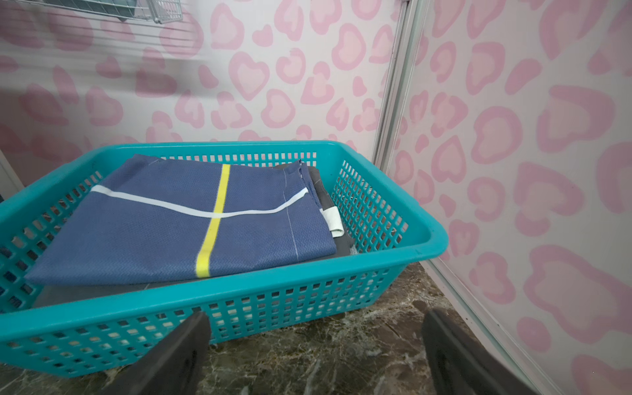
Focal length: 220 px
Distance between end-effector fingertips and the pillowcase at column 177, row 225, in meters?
0.162 m
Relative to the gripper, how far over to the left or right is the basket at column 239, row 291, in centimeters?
left by 4.5 cm
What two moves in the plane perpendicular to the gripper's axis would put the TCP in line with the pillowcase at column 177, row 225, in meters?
left by 0.123 m / down by 0.021 m
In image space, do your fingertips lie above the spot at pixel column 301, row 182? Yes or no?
no
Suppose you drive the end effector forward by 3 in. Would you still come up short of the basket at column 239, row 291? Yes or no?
no
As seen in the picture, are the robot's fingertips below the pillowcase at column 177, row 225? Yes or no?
yes
